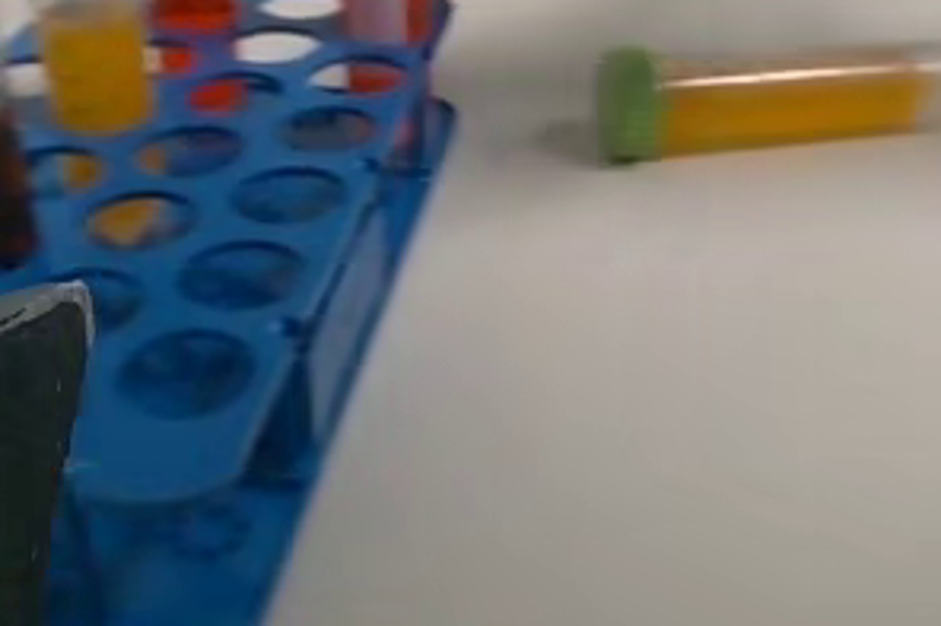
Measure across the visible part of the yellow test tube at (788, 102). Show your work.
Real span ≈ 11.5 cm
Opposite edges: (598, 105), (935, 101)
Span in the image = √((935 − 598)² + (105 − 101)²) = 337 px
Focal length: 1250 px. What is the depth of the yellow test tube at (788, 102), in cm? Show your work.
Distance = focal length × real span / span in the image = 1250 × 11.5 / 337 = 42.7 cm
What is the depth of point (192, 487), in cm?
21.2
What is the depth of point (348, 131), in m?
0.34
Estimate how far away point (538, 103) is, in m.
0.45
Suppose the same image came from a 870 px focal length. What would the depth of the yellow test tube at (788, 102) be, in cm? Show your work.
Distance = focal length × real span / span in the image = 870 × 11.5 / 337 = 29.7 cm
